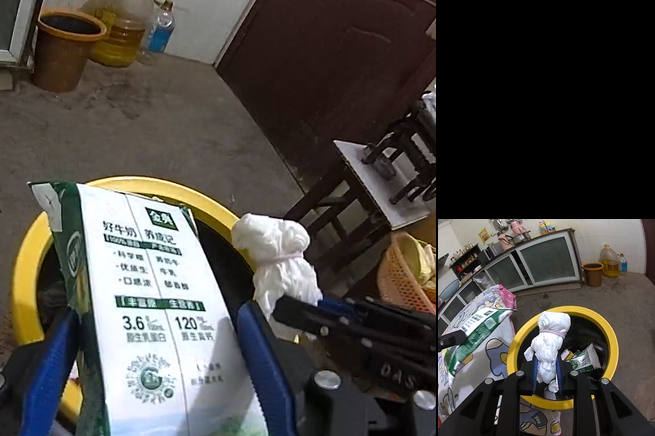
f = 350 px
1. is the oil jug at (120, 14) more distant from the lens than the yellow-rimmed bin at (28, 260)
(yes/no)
Yes.
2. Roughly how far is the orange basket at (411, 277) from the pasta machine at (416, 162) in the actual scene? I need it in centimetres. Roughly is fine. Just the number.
32
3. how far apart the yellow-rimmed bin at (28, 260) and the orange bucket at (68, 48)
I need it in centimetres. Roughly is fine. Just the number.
106
